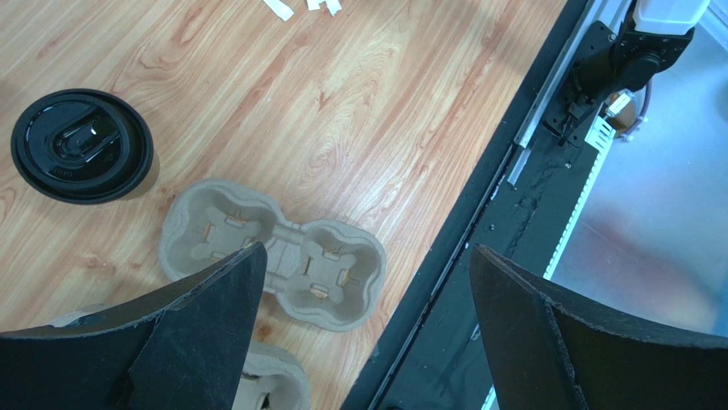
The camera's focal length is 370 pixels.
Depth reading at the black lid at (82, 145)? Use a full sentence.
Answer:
The scene depth at the black lid at (82, 145) is 268 millimeters.
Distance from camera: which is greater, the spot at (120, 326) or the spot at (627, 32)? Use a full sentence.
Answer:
From the camera's viewpoint, the farther of the spot at (120, 326) and the spot at (627, 32) is the spot at (627, 32).
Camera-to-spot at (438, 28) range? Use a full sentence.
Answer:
By my estimate, the spot at (438, 28) is 480 millimeters from the camera.
